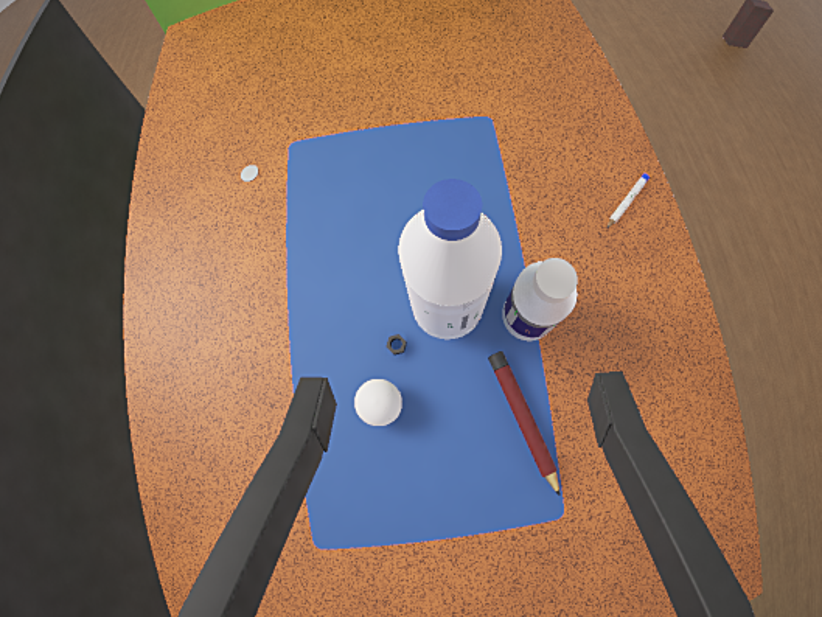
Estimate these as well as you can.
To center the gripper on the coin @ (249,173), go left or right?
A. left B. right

A.

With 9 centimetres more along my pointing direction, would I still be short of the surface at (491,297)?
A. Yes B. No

A.

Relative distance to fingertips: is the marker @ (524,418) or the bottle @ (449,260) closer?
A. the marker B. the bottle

B.

